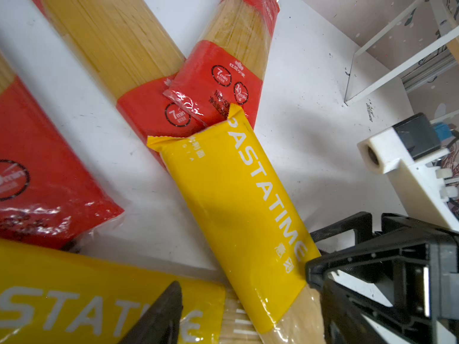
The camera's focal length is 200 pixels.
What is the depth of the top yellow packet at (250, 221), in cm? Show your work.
True size: about 13.8 cm
Opposite edges: (198, 132), (295, 297)
Apparent size = sqrt((295 - 198)^2 + (297 - 132)^2) = 191 px
Distance from the camera = focal length * true size / apparent size = 200 * 13.8 / 191 = 14.5 cm
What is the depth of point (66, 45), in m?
0.165
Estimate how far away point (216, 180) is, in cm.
14.9
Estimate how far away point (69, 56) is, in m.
0.163
